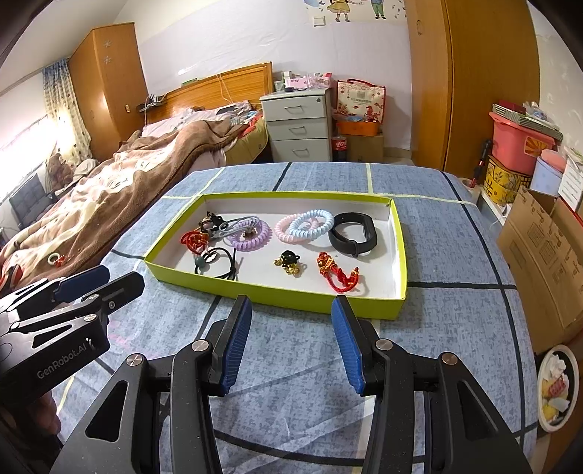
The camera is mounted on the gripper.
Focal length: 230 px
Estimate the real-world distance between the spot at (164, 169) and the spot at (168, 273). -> approx. 0.721 m
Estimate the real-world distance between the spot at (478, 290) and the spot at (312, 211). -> approx. 0.220 m
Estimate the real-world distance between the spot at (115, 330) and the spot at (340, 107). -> approx. 1.676 m
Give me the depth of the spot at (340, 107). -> approx. 1.400 m
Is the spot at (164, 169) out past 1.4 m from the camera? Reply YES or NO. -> NO
